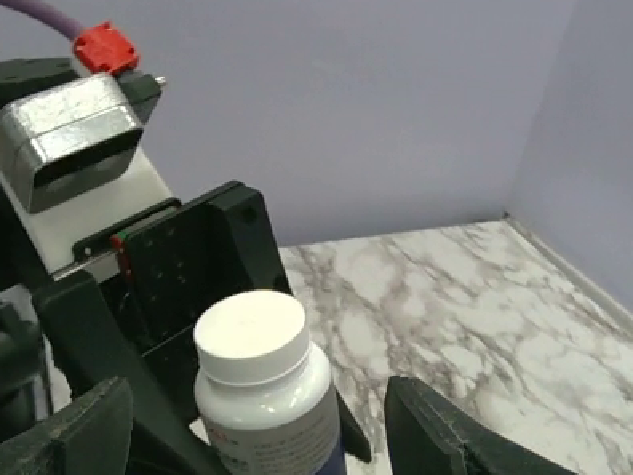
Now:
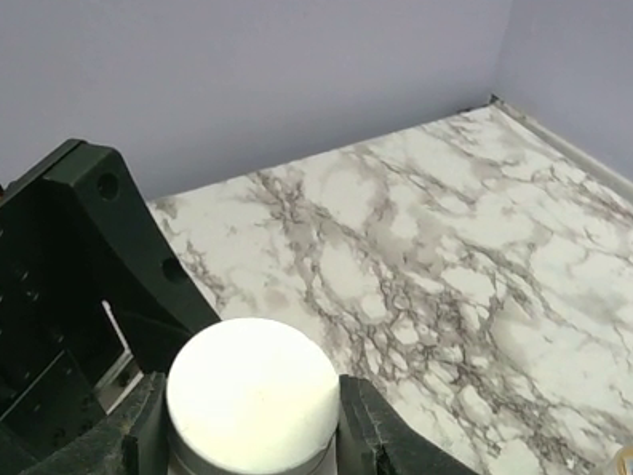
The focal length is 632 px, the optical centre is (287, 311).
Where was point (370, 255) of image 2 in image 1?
[382, 325]
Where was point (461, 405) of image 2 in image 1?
hidden
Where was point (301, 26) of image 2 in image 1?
[350, 135]
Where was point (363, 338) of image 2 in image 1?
[368, 389]
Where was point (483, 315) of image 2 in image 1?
[470, 386]
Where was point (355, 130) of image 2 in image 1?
[384, 224]
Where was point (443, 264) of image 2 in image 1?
[443, 341]
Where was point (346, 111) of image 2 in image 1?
[378, 207]
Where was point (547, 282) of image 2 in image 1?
[528, 368]
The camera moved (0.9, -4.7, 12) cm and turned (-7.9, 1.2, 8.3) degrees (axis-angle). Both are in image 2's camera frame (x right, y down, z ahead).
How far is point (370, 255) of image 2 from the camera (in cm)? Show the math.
Same point in image 1: (382, 325)
Lens distortion: small
With the camera's turn undone = (382, 325) rotated by (7.9, -1.2, -8.3) degrees = (364, 225)
Parallax in y = 225 - 255 = -30 px
Pixels from centre = 225 - 311 = -86 px
Depth = (focal length * move down - pixels from centre * move ahead) / parallax = (632 * (-4.7) - (-86) * 12) / (-30) = (-2970.4 - (-1032)) / (-30) = -1938.4 / (-30) = 64.6 cm
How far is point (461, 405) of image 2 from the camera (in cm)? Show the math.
Same point in image 1: hidden, so can't triangulate
Estimated depth: about 52.0 cm
